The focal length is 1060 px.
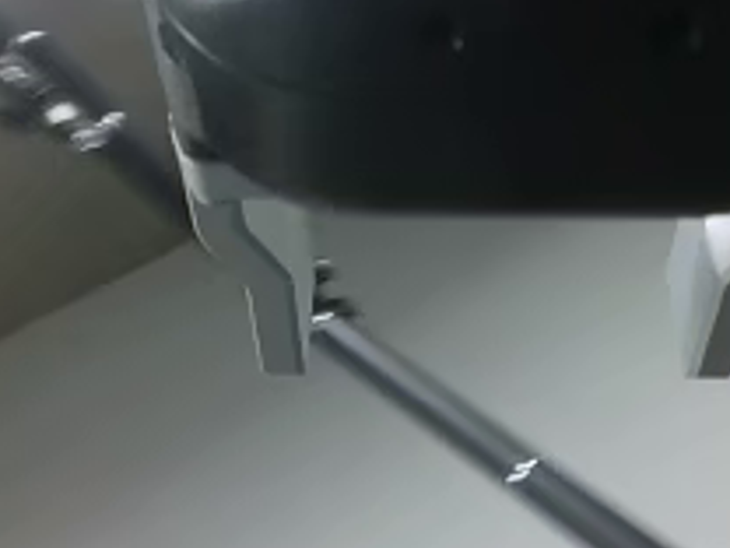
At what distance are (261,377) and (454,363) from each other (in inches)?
15.69

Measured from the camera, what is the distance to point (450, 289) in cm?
206.4

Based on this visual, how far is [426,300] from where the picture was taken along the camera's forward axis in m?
2.06

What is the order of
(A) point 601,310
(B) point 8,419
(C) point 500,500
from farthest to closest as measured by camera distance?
(B) point 8,419
(A) point 601,310
(C) point 500,500

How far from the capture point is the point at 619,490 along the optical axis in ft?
4.95

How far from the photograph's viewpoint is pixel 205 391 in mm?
2061

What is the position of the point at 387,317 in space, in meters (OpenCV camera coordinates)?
(0.044, 0.084, 2.044)

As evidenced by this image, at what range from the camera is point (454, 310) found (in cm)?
200.1

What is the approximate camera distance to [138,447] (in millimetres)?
1973

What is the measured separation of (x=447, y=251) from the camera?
2.18m

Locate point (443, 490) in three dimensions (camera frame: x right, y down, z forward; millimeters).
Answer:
(122, 335, 1647)

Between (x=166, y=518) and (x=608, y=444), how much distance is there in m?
0.74

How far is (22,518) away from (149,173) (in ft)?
4.32

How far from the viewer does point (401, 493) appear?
166.9cm

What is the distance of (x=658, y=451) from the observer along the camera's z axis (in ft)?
5.09

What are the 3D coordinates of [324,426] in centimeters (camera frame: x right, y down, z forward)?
(-7.0, 26.7, 186.5)

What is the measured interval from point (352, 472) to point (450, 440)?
1.07 metres

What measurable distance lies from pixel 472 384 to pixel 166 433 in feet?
1.91

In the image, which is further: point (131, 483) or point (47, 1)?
point (47, 1)

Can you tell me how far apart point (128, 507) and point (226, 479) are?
17.6 centimetres

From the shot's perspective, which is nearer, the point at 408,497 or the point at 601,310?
the point at 408,497

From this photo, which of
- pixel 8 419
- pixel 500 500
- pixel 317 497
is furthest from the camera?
pixel 8 419

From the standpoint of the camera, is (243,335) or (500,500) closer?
(500,500)
